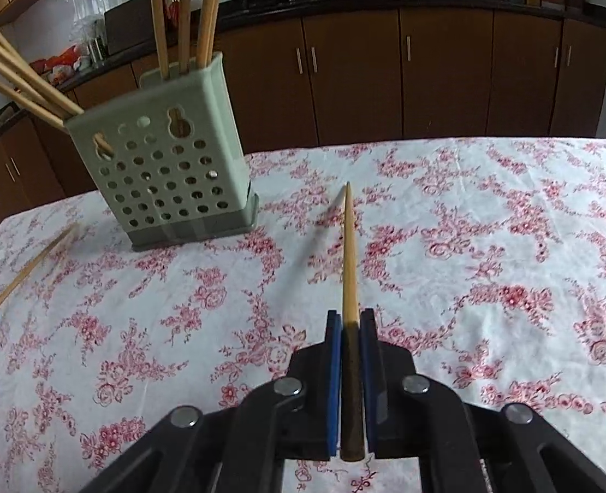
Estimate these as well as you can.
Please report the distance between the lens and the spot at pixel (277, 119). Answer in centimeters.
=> 139.8
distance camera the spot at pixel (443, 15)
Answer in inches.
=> 40.4
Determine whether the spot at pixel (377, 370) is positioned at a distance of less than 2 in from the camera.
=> no
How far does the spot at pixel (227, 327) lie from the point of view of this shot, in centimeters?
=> 22.2
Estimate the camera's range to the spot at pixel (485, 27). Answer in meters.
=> 1.029
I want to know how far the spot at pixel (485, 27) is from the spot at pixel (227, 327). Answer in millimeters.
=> 1491
